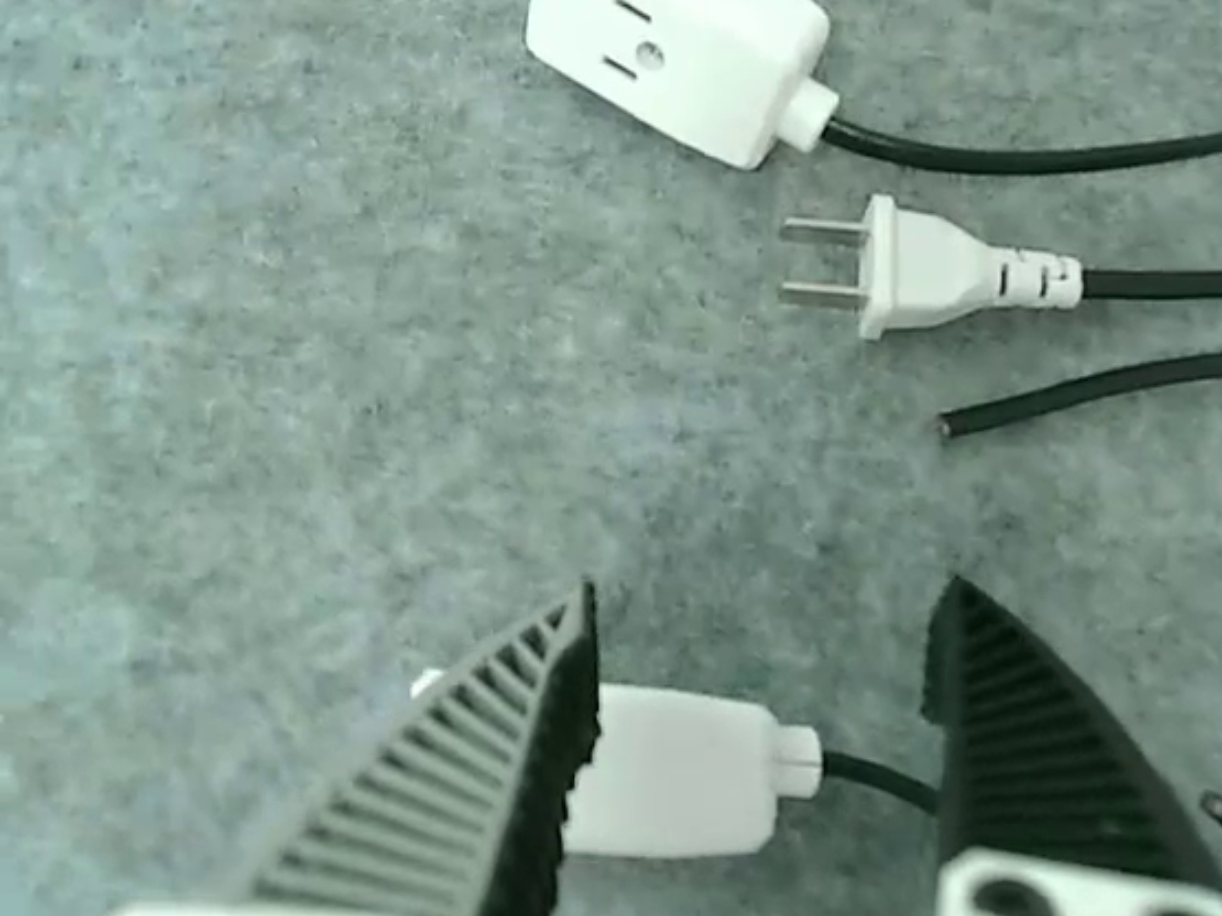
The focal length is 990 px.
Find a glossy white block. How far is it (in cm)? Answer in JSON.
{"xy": [672, 776], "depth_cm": 13.0}
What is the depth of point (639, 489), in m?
0.171
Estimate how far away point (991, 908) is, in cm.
7.6
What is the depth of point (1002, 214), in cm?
19.3
